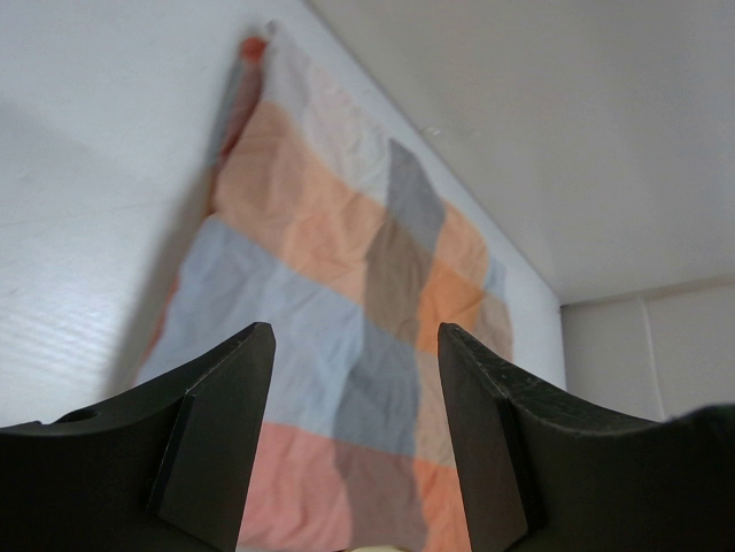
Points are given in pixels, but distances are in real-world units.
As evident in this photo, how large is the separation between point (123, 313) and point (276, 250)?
11.0 centimetres

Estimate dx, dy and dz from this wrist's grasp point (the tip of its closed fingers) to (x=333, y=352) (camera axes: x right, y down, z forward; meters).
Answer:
(-0.023, 0.038, 0.200)

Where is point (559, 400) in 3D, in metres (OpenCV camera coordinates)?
(0.035, 0.022, 0.082)

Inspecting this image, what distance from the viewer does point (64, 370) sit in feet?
0.691

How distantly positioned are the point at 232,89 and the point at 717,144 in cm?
54.8

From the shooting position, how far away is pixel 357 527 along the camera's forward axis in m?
0.330

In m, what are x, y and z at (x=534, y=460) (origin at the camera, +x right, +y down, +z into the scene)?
(0.023, 0.025, 0.063)

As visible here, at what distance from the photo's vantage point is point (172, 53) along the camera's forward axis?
296mm

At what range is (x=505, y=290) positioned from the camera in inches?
27.30

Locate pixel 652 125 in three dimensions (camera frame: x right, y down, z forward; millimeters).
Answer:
(324, -180, 511)

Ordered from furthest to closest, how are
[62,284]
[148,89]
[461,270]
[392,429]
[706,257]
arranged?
[706,257] > [461,270] > [392,429] > [148,89] > [62,284]

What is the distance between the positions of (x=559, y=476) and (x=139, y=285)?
24.5 centimetres

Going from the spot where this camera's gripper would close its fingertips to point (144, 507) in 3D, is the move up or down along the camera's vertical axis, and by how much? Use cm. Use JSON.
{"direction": "down", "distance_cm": 1.7}

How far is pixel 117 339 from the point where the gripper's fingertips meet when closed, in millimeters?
152

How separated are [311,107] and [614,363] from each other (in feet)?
2.544

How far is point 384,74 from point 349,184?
0.174 meters

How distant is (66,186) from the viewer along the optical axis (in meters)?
0.228

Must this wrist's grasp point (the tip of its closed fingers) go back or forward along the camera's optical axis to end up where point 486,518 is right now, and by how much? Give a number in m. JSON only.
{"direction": "back", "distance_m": 0.061}

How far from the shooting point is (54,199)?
222mm

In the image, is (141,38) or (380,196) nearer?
(141,38)

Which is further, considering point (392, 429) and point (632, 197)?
point (632, 197)

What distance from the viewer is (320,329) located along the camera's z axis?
34.2 centimetres

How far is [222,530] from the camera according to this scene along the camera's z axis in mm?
99

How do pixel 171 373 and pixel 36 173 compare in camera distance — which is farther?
pixel 36 173

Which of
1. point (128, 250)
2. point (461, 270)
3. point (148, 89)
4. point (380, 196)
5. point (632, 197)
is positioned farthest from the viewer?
point (632, 197)

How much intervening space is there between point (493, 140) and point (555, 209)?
0.582ft

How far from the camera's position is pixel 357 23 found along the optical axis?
43.9cm
